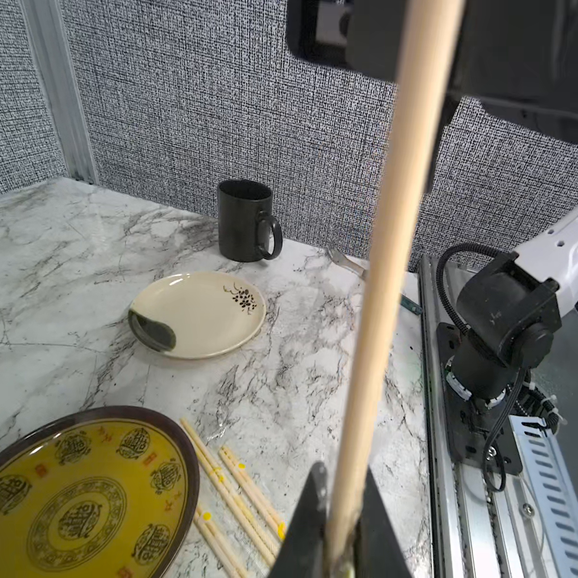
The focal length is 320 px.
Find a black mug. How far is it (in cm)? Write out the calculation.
Location: (247, 219)
Edge pixels: (247, 180), (251, 261)
Span in pixels = √((251 − 247)² + (261 − 180)²) = 81 px
True span ≈ 12.1 cm
Depth = focal length × true span ÷ span in pixels = 320 × 12.1 ÷ 81 = 47.8 cm
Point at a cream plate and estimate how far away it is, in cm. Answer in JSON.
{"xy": [209, 306], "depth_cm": 39.8}
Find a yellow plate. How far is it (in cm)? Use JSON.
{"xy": [80, 504], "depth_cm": 22.3}
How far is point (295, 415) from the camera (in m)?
0.313
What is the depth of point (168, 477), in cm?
24.5
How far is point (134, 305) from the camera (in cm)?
36.3
